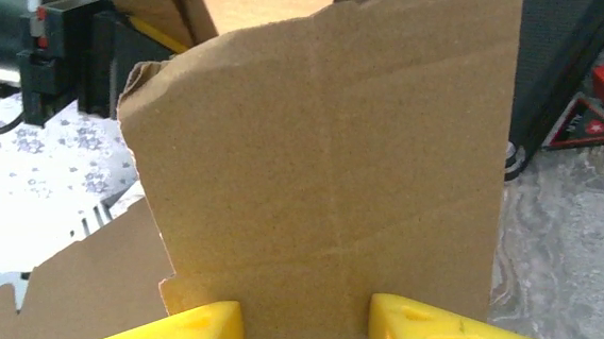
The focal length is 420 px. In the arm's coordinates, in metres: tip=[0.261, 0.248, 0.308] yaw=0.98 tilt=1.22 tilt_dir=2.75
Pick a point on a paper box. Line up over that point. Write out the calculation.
Paper box: at (319, 148)
Spot straight below the gripper: (306, 317)
Offset right in the picture ≈ 0.019 m
Offset up in the picture ≈ 0.020 m
Picture right, in the arm's axes = (cos(yaw), sin(yaw)) = (cos(0.98), sin(0.98)) = (0.557, 0.830)
Picture up, in the arm's axes = (-sin(yaw), cos(yaw)) = (-0.830, 0.557)
Move = offset right × picture right + offset up × picture up = 0.019 × (0.557, 0.830) + 0.020 × (-0.830, 0.557) = (-0.006, 0.027) m
Target = tip + move = (0.261, 0.248) + (-0.006, 0.027) = (0.255, 0.275) m
Distance to move = √((-0.006)² + 0.027²) = 0.028 m
Lined up already (within 0.02 m)? 0.028 ≥ 0.02, so no
